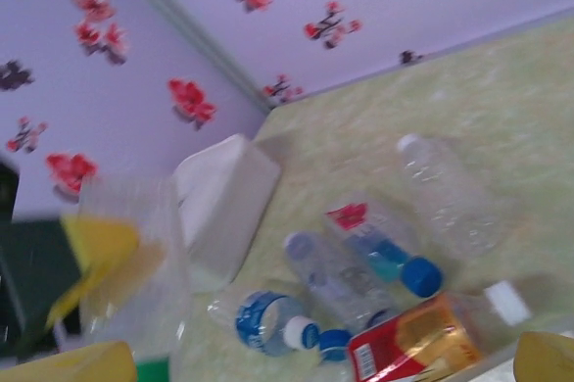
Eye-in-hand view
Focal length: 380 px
Operator: Is the blue cap at (421, 276) situated within 100 mm of the tips of the gripper's fingers, straight-line?
Robot: no
Operator: Without moving the gripper, would the bottle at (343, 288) need to be moved left to get in line with it?
Robot: yes
